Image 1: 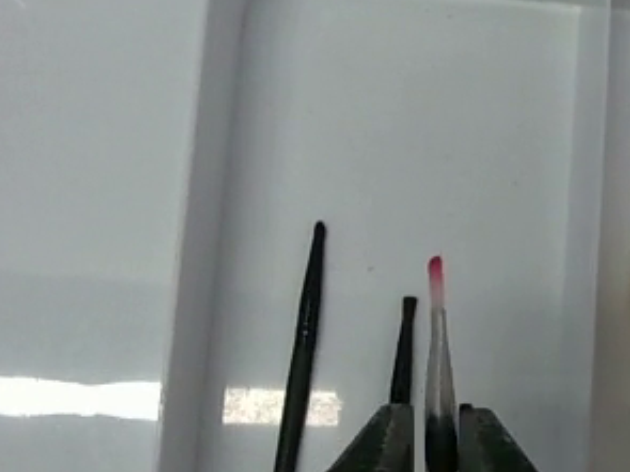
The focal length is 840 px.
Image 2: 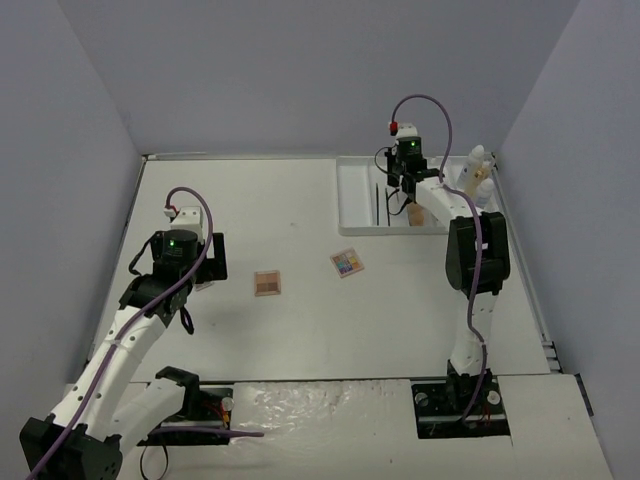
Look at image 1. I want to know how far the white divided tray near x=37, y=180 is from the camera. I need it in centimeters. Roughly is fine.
25
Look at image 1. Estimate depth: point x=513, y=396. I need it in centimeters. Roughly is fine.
23
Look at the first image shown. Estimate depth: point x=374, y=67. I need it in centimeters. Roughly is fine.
25
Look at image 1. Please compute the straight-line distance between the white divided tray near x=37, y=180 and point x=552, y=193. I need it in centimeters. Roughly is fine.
15
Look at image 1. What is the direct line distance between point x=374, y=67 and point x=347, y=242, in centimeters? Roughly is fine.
5
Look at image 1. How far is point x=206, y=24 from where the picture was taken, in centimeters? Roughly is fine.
24
